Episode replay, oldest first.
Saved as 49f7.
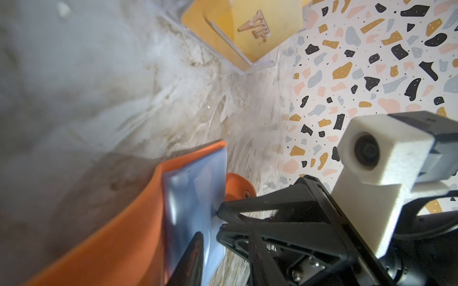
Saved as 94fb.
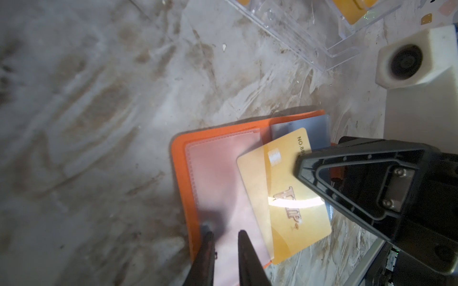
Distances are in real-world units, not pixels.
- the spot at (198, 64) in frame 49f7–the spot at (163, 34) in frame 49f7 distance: 2.7 cm
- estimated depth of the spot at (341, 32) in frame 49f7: 53.8 cm
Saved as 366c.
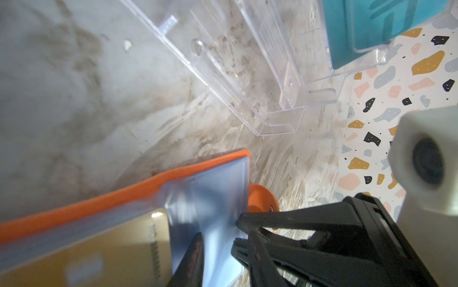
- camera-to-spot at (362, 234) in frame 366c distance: 10.1 cm
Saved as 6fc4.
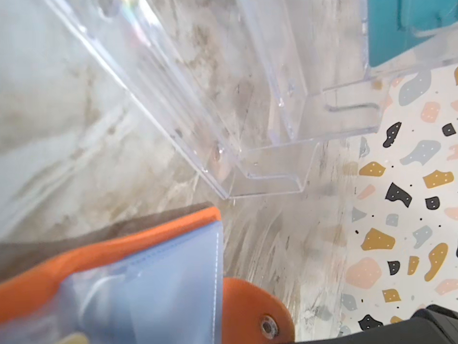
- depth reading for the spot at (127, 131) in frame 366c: 6.8 cm
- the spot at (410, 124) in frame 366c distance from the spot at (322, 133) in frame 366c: 25.4 cm
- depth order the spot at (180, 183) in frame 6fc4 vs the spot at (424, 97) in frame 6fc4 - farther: The spot at (424, 97) in frame 6fc4
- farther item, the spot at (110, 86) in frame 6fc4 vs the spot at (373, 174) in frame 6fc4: The spot at (373, 174) in frame 6fc4
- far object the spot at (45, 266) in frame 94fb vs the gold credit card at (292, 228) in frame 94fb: The gold credit card at (292, 228) in frame 94fb
